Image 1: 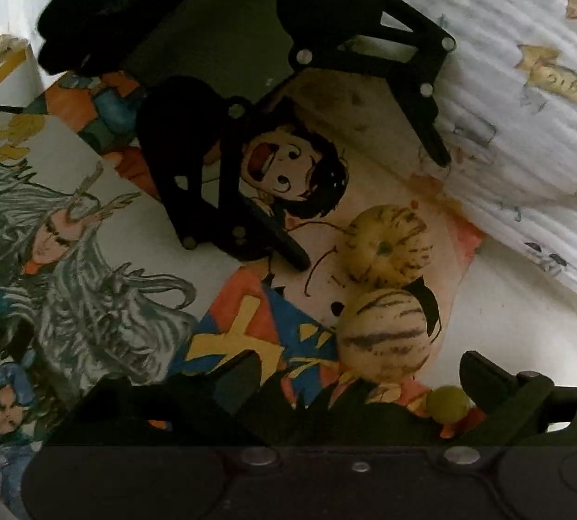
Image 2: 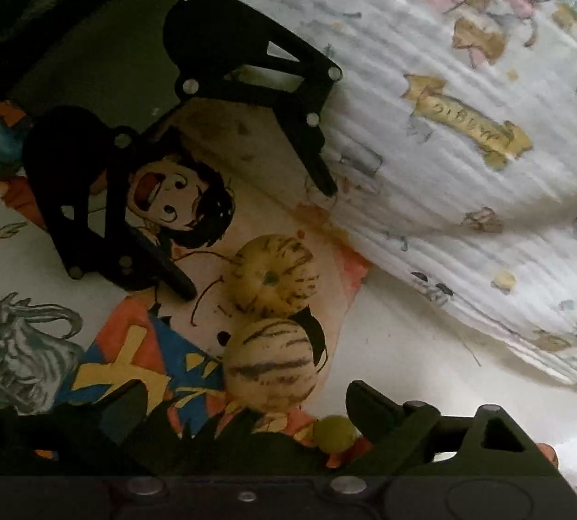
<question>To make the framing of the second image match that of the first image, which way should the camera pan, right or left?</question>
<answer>left</answer>
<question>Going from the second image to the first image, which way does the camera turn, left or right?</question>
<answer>left</answer>
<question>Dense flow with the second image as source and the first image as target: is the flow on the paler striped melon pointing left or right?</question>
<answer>right</answer>
